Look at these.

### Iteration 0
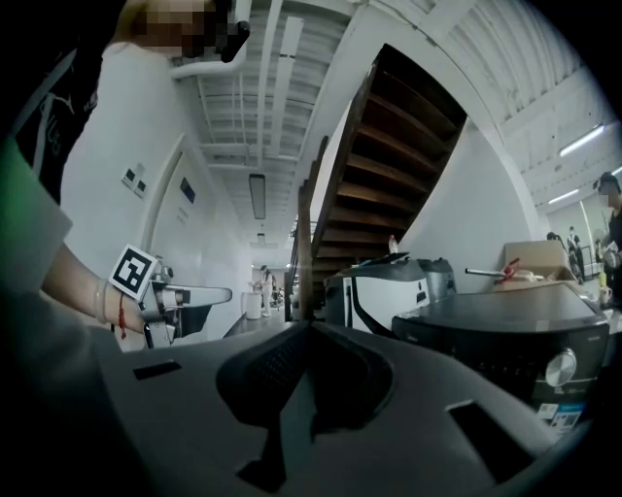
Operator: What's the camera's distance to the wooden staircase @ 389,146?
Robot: About 1.06 m
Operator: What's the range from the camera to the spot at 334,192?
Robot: About 1.28 m
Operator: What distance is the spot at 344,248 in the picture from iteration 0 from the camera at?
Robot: About 1.96 m
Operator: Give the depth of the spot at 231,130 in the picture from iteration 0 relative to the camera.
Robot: About 1.22 m

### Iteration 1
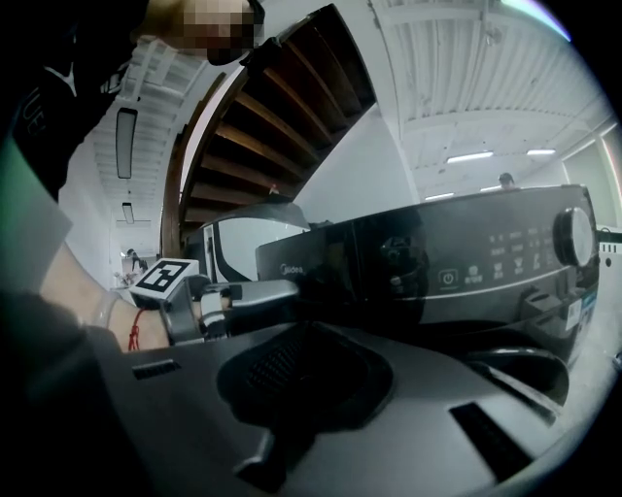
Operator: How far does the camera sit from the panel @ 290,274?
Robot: About 0.21 m
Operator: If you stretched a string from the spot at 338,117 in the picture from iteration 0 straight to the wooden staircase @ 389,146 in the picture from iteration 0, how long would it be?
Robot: About 0.53 m
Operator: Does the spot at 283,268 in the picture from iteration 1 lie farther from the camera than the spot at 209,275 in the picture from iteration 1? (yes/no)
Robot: No
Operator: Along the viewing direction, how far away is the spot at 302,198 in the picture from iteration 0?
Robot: About 2.03 m
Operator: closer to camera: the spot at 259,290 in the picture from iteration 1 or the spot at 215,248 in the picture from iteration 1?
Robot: The spot at 259,290 in the picture from iteration 1
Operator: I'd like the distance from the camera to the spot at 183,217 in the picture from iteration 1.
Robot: About 1.08 m
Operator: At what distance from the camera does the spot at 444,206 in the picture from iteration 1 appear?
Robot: About 0.11 m
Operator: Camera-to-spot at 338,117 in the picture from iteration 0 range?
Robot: About 1.05 m
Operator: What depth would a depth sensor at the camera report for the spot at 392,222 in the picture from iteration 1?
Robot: About 0.14 m
